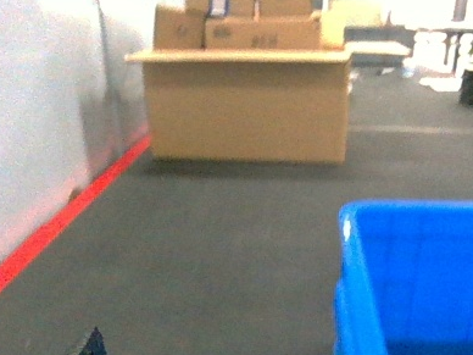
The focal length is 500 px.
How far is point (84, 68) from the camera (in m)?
1.02
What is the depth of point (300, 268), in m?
0.71
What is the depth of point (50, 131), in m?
0.90
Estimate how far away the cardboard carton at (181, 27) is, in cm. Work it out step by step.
Actual size ≈ 11.2 cm
Endpoints: (155, 27), (204, 27)
Size in the image = 204 - 155 = 49 px
Depth = focal length × actual size / size in the image = 500 × 11.2 / 49 = 114.3 cm
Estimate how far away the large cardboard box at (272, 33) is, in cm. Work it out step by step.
Actual size ≈ 24.7 cm
Endpoints: (206, 33), (320, 33)
Size in the image = 320 - 206 = 114 px
Depth = focal length × actual size / size in the image = 500 × 24.7 / 114 = 108.3 cm
